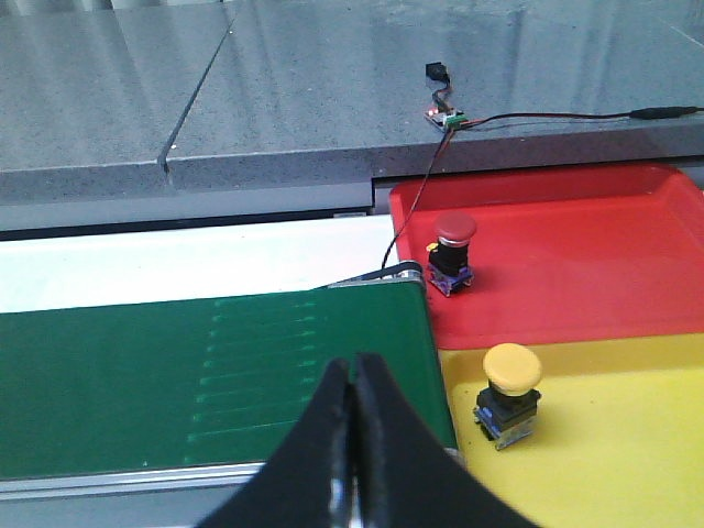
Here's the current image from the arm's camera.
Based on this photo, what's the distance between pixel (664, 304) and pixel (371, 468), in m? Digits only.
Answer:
0.494
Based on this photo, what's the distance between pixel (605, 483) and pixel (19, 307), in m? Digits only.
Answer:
0.545
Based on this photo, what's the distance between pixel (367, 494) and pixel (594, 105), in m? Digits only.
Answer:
0.614
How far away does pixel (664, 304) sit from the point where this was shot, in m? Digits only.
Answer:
0.489
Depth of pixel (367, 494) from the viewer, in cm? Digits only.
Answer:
8.5
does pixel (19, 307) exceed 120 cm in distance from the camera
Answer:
No.
